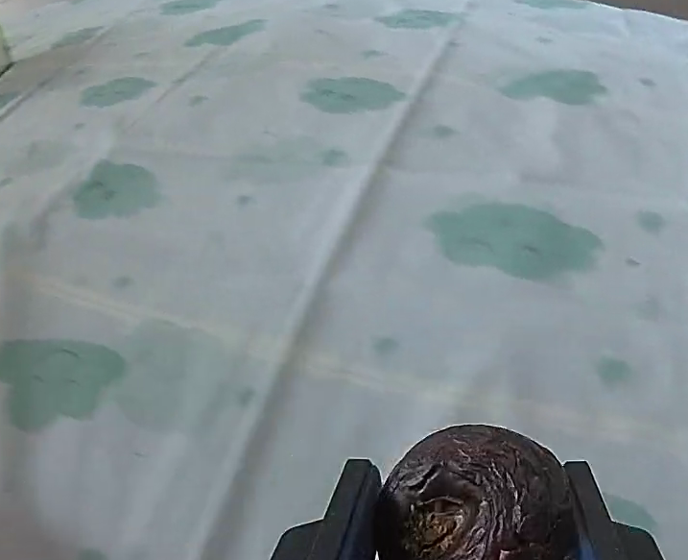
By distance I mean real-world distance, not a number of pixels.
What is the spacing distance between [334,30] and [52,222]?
0.25 metres

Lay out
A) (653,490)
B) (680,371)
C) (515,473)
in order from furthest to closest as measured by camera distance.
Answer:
(680,371) > (653,490) > (515,473)

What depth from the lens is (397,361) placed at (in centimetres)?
19.8

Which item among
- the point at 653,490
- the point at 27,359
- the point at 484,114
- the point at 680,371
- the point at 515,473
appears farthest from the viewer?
the point at 484,114

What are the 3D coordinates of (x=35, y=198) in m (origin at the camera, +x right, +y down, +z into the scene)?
(-0.184, -0.050, 0.313)

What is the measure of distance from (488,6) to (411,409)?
382 millimetres

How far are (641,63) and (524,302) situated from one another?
0.817 feet

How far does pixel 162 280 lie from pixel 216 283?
2.6cm

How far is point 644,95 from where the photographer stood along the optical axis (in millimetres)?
315

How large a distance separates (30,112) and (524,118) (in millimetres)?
369

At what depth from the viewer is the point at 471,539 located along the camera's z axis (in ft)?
0.30

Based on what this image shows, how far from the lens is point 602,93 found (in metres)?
0.32

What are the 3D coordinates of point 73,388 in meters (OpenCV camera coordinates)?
(-0.107, 0.039, 0.210)

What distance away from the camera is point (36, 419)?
20.2 centimetres

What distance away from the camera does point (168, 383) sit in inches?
8.08

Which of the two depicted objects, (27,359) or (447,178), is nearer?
(27,359)

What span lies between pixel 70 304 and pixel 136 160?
10.9 centimetres

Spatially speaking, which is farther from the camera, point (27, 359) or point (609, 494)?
point (27, 359)

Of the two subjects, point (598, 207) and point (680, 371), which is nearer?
point (680, 371)

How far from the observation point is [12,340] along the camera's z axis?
9.20 inches

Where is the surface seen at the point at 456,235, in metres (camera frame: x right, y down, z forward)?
(0.046, -0.018, 0.241)

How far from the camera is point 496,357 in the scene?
7.63 inches

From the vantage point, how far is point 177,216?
0.28 meters
